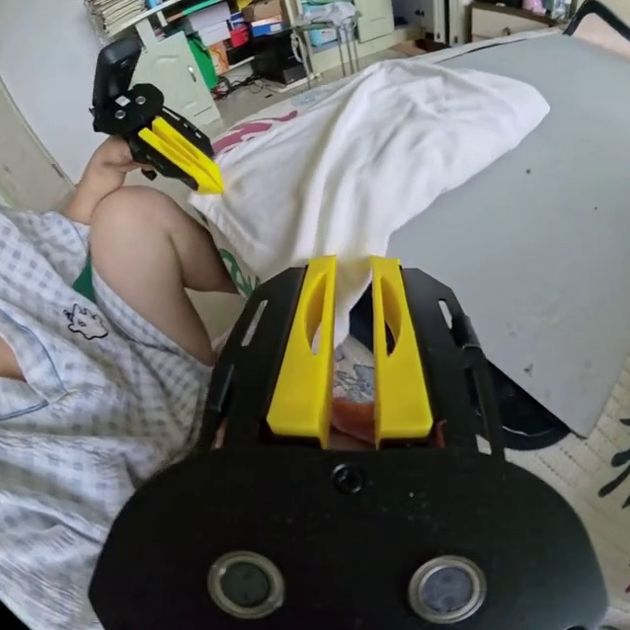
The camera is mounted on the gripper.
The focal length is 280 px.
### How far is point <188, 167> away from point <316, 57>, in centimetres?
221.4 cm

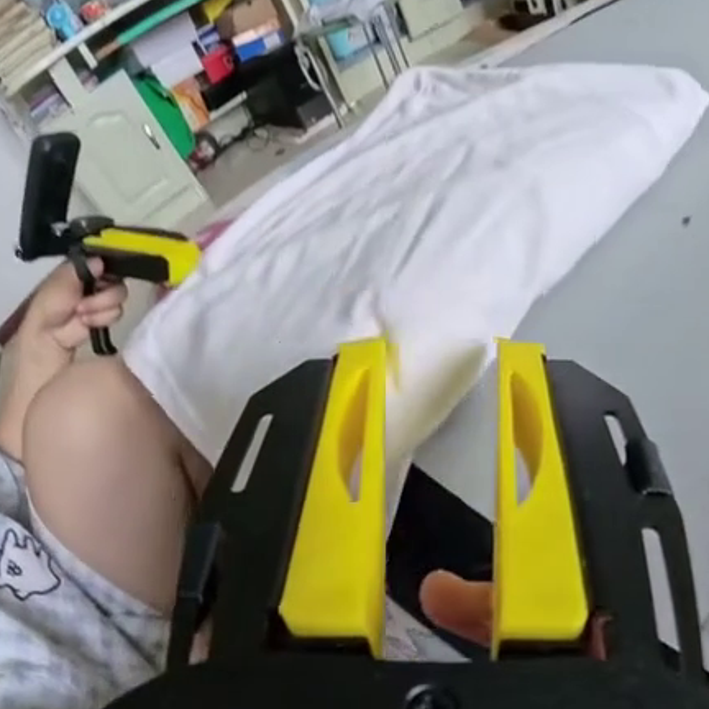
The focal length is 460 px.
### How far is point <260, 79> away from point <73, 79>, in centimetres?
88.0 cm

